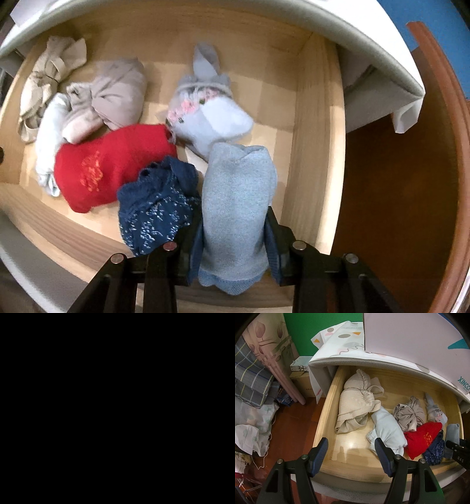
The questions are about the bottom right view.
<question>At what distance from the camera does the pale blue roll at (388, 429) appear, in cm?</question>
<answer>17.4</answer>
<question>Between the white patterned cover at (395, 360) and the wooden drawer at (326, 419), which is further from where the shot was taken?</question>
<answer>wooden drawer</answer>
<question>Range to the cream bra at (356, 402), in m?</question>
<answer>0.184</answer>
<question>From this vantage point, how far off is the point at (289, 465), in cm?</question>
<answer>6.0</answer>
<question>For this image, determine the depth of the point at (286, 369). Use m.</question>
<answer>0.413</answer>
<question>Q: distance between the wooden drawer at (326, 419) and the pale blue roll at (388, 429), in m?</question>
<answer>0.124</answer>
